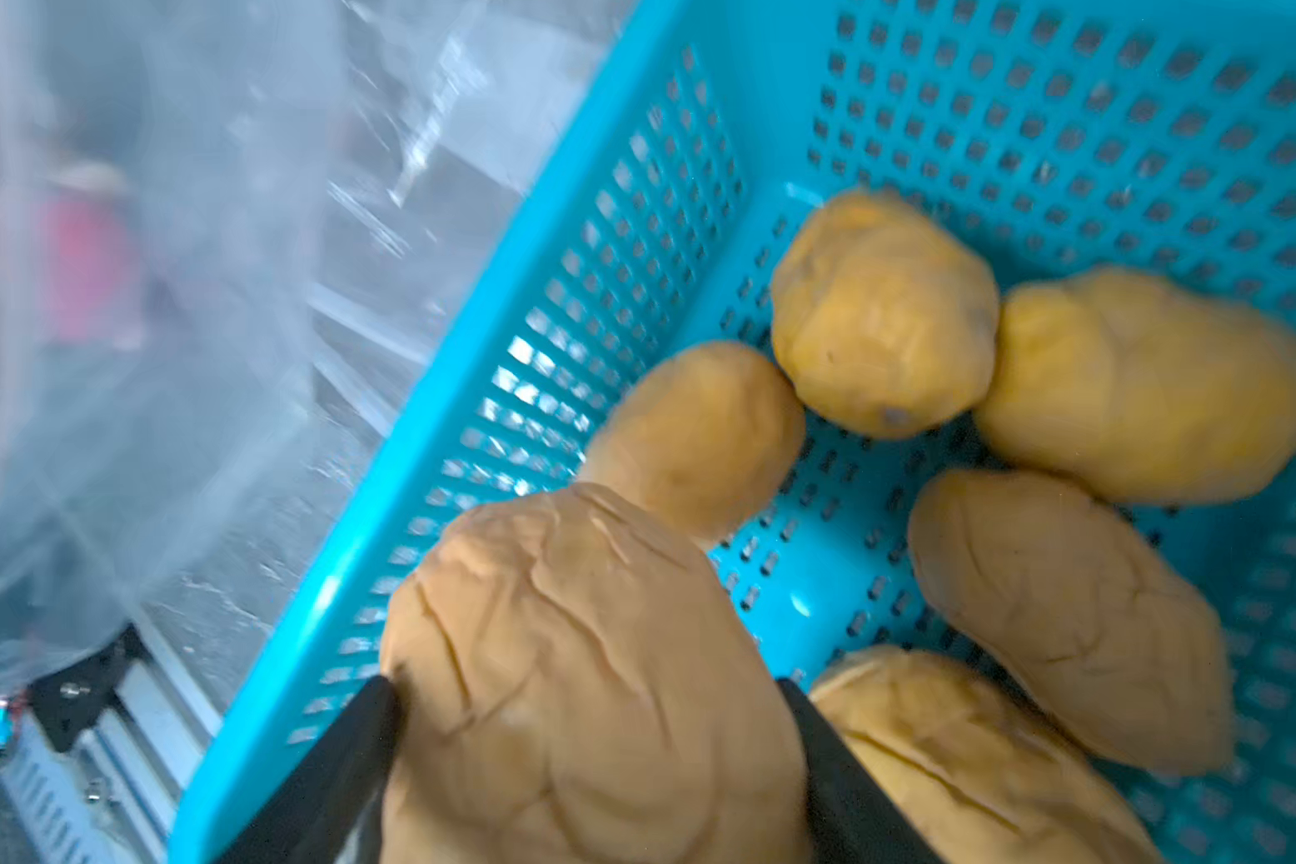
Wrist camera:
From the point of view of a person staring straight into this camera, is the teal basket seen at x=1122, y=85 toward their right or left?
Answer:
Left
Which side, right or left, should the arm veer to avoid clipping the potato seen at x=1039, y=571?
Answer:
Left
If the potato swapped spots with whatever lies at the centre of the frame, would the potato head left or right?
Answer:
Left
